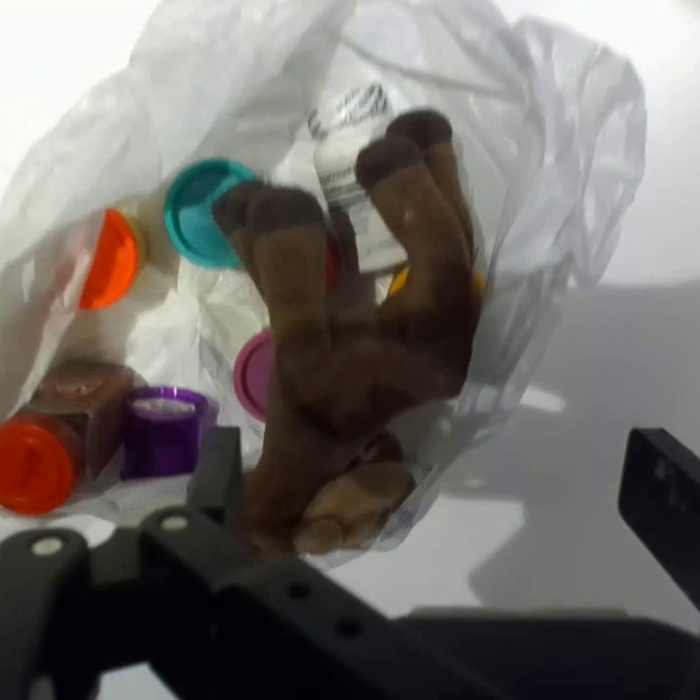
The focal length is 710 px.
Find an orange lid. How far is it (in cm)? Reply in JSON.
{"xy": [113, 261], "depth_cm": 34.5}
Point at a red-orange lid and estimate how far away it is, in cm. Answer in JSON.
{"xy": [27, 466], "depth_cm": 31.5}
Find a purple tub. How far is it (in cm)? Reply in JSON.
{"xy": [164, 437], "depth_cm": 38.5}
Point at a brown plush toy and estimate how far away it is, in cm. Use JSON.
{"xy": [355, 380], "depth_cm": 27.0}
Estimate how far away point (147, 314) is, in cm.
39.9
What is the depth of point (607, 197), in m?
0.380
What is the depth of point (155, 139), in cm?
31.4
